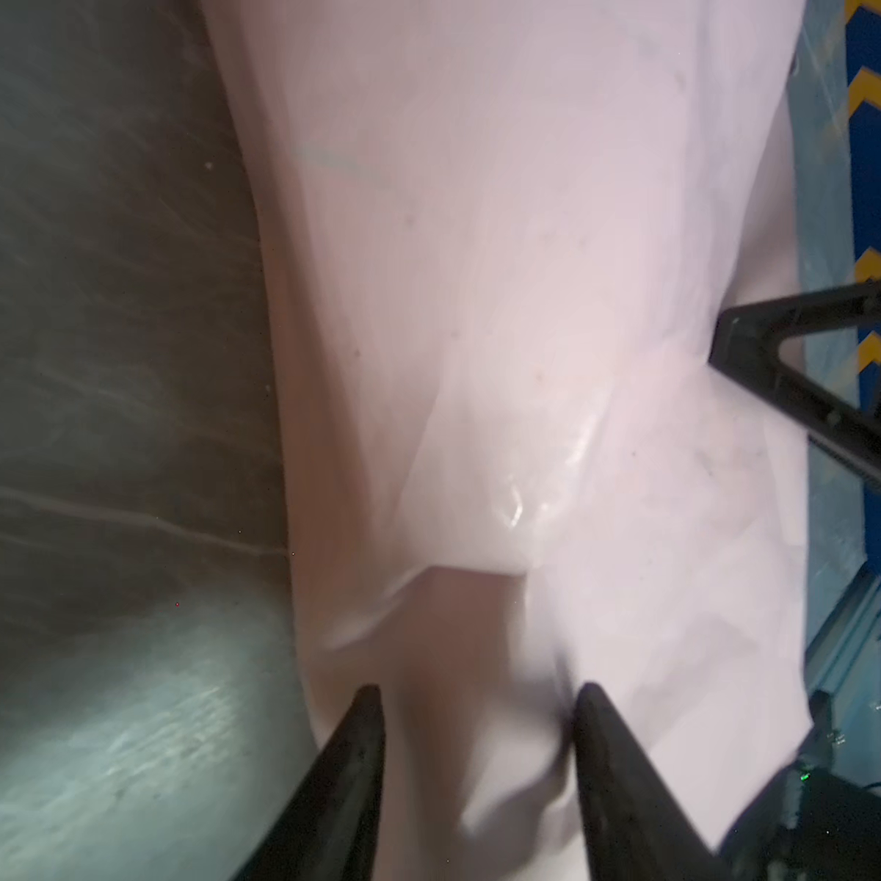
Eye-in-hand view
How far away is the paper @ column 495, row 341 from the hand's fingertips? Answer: 0.068 meters
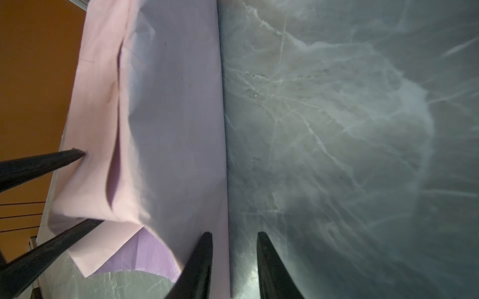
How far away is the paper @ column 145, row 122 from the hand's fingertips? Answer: 0.075 meters
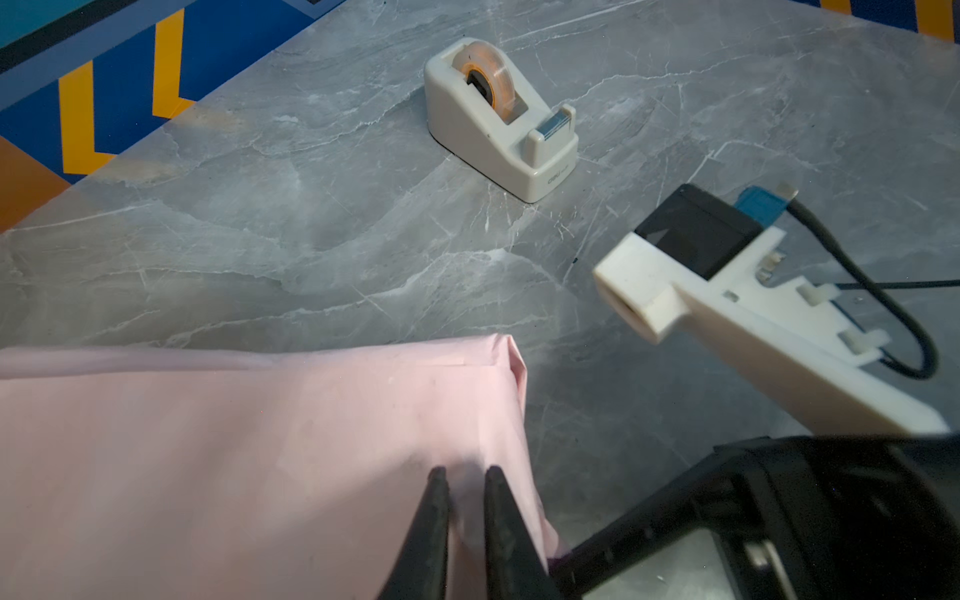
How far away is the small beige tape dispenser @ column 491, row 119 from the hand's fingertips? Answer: 0.207 meters
